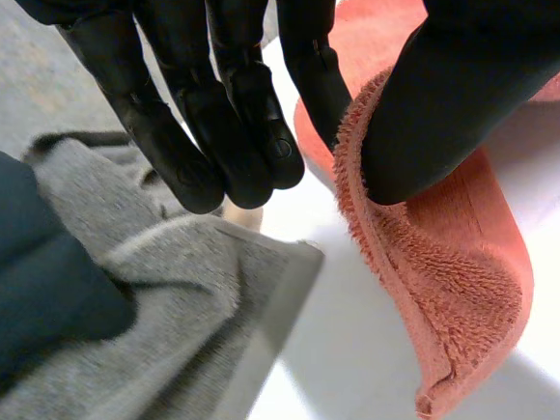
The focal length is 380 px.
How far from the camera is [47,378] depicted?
0.606 ft

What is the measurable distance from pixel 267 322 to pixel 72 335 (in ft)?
0.33

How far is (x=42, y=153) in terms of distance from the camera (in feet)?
0.96

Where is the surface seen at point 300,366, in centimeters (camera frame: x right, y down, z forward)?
(1.1, 8.1, 19.4)

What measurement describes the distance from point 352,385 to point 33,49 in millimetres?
564

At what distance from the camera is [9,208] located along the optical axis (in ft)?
0.70

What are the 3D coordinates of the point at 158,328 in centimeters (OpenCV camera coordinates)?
(-6.5, 6.4, 20.3)

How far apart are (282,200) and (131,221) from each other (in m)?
0.10

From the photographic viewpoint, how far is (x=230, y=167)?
122mm

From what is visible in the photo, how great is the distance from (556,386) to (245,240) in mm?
171

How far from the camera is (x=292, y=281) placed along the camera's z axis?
0.22 m

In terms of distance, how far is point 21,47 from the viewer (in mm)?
495

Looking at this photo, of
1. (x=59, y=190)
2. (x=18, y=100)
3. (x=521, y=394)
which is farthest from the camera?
(x=18, y=100)

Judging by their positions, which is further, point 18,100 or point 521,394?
point 18,100

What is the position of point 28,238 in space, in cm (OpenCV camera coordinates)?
(-13.5, 1.6, 20.6)

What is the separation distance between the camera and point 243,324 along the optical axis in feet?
0.70

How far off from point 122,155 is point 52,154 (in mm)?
67

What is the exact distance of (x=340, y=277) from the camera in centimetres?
21.4

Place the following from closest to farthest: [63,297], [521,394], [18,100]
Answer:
[521,394]
[63,297]
[18,100]

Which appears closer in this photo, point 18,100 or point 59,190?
point 59,190

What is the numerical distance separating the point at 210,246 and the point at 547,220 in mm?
171

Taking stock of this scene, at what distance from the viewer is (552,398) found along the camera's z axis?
5.39 inches

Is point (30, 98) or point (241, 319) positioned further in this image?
point (30, 98)
